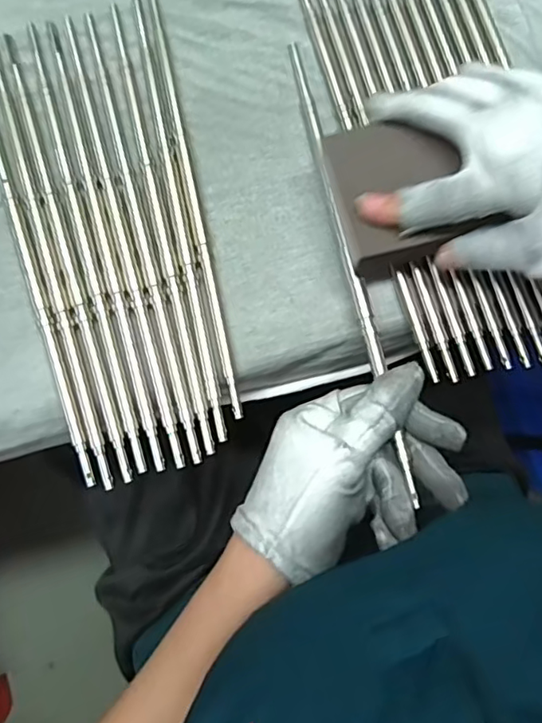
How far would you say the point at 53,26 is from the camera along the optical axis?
1.046 feet

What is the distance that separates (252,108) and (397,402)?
0.613ft

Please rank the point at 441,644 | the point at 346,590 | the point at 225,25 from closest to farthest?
the point at 441,644, the point at 346,590, the point at 225,25

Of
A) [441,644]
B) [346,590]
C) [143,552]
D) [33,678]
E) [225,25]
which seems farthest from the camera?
[33,678]

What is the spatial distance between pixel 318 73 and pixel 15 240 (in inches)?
7.78

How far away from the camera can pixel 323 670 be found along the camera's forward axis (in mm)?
219

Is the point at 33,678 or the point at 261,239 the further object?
the point at 33,678

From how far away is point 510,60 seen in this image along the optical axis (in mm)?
326

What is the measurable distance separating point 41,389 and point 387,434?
0.17 m

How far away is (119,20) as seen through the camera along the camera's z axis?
32.1 centimetres

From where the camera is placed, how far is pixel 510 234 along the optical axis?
0.824ft

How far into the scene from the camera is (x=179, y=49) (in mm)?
322

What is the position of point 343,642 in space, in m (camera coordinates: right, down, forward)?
(0.027, 0.104, 0.225)

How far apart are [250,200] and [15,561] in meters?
1.25

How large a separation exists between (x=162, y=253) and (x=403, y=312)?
133 millimetres

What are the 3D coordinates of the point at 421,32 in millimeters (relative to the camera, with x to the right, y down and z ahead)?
(89, -197, 329)

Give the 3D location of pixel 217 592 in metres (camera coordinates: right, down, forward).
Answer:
(-0.026, 0.108, 0.279)

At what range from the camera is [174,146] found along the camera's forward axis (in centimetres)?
30.9

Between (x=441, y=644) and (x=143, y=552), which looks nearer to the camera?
(x=441, y=644)

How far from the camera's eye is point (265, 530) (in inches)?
10.58

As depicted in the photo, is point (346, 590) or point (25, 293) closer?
point (346, 590)

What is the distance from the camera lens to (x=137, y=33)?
0.32 metres

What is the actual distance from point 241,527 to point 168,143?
8.16 inches
